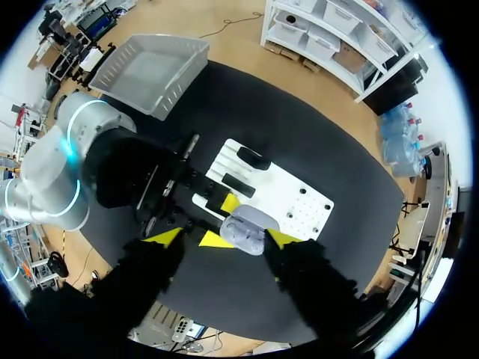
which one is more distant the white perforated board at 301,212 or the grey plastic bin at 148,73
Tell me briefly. Probably the grey plastic bin.
